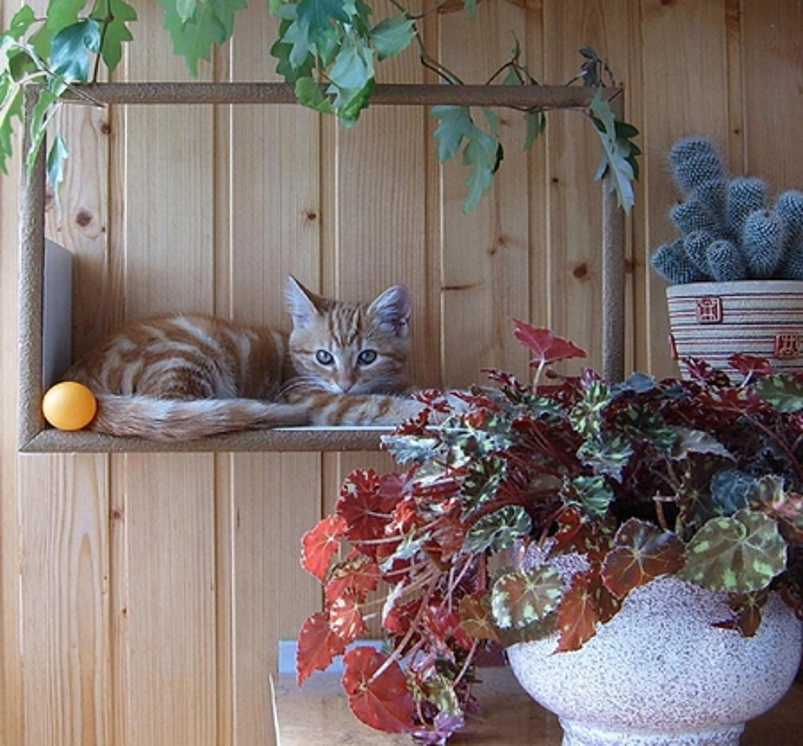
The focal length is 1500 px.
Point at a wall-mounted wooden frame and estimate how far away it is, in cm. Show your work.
Position in the image: (272, 93)
Endpoints: (20, 313), (604, 190)
Span in the image = sqrt((604 - 20)^2 + (313 - 190)^2) = 597 px
Real span ≈ 41.7 cm
Distance from the camera = focal length * real span / span in the image = 1500 * 41.7 / 597 = 104.8 cm
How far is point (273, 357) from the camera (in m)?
1.206
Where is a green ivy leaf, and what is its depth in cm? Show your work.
Position in the image: (614, 152)
Endpoints: (598, 90), (629, 209)
Span in the image = sqrt((629 - 598)^2 + (209 - 90)^2) = 123 px
Real span ≈ 8.6 cm
Distance from the camera = focal length * real span / span in the image = 1500 * 8.6 / 123 = 104.9 cm
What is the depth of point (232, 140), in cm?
121.8
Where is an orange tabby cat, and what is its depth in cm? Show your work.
Position in the image: (256, 370)
Endpoints: (66, 377), (405, 356)
Span in the image = sqrt((405 - 66)^2 + (377 - 356)^2) = 340 px
Real span ≈ 26.4 cm
Distance from the camera = focal length * real span / span in the image = 1500 * 26.4 / 340 = 116.5 cm
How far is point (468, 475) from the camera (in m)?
0.845
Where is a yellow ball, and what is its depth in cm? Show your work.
Position in the image: (68, 406)
Endpoints: (41, 406), (97, 406)
Span in the image = 97 - 41 = 56 px
Real span ≈ 3.8 cm
Distance from the camera = focal length * real span / span in the image = 1500 * 3.8 / 56 = 101.8 cm
